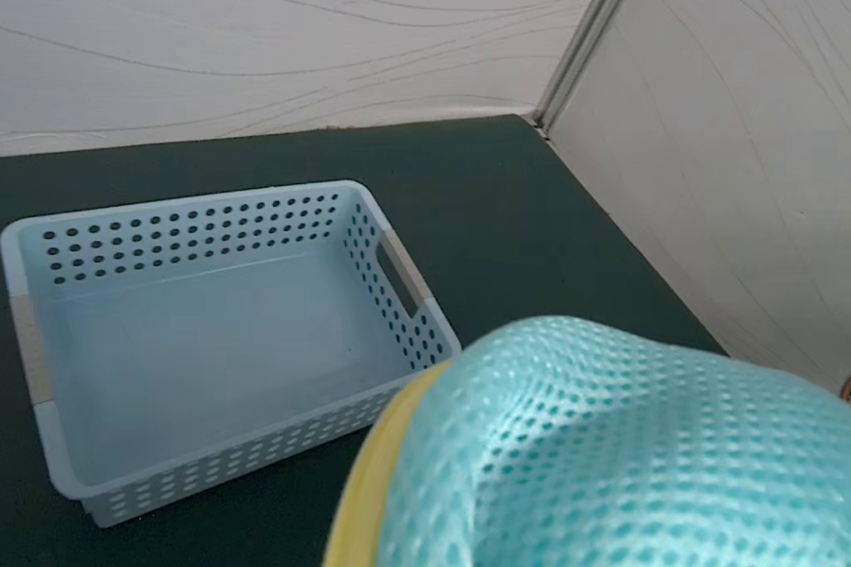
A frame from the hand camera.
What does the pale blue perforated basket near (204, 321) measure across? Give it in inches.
8.6 in.
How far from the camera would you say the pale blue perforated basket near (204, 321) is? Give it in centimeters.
48.0 cm.
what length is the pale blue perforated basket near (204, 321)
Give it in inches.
12.1 in.
